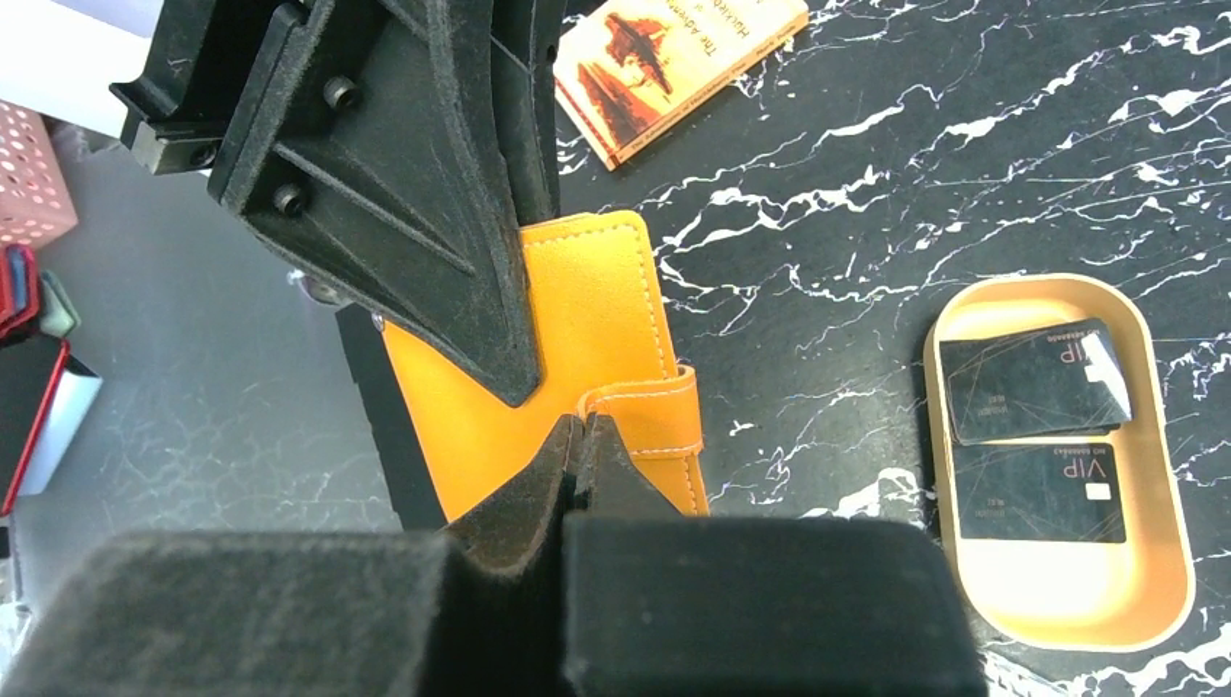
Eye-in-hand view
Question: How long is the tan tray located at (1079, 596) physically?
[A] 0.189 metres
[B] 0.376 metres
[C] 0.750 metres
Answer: [A]

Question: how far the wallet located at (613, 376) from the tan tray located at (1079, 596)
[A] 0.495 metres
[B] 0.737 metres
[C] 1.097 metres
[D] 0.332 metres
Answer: [D]

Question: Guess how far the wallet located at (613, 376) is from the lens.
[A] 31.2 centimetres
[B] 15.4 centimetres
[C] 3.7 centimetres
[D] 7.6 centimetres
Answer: [B]

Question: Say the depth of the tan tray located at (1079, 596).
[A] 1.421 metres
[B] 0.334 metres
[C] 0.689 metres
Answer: [B]

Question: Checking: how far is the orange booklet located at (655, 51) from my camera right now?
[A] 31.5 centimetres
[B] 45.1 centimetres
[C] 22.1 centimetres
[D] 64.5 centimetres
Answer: [B]

